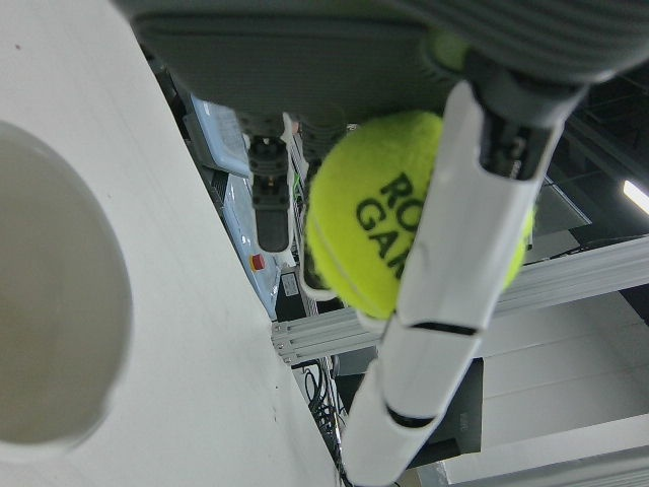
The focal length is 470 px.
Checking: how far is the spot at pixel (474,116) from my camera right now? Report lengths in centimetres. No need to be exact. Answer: 7
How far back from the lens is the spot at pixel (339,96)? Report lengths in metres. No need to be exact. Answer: 0.09
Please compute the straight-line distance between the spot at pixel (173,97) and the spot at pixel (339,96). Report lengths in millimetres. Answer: 573
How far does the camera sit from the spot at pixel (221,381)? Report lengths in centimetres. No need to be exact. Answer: 47
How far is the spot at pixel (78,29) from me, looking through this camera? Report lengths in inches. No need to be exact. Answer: 14
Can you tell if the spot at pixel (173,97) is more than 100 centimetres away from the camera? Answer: nope
